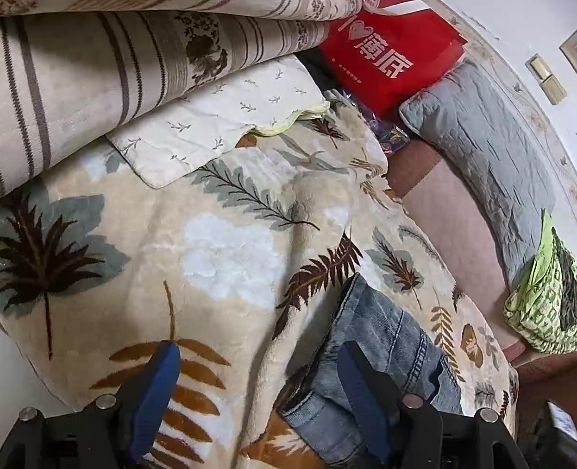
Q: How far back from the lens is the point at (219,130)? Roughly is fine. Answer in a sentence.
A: The estimated depth of the point at (219,130) from the camera is 32 centimetres.
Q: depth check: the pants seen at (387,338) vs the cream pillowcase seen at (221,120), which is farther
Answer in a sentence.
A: When the pants seen at (387,338) and the cream pillowcase seen at (221,120) are compared by camera distance, the farther is the cream pillowcase.
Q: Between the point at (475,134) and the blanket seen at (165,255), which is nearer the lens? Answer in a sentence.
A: Comparing how far the blanket seen at (165,255) and the point at (475,134) are from the camera, the nearer is the blanket seen at (165,255).
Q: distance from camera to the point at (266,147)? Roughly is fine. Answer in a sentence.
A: Seen from the camera, the point at (266,147) lies at a depth of 39 centimetres.
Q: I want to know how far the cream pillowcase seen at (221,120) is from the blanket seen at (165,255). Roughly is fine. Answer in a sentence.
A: A string stretched from the cream pillowcase seen at (221,120) to the blanket seen at (165,255) would measure 20 centimetres.
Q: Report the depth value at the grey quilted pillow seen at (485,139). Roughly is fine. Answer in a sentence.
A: The grey quilted pillow seen at (485,139) has a depth from the camera of 59 centimetres.
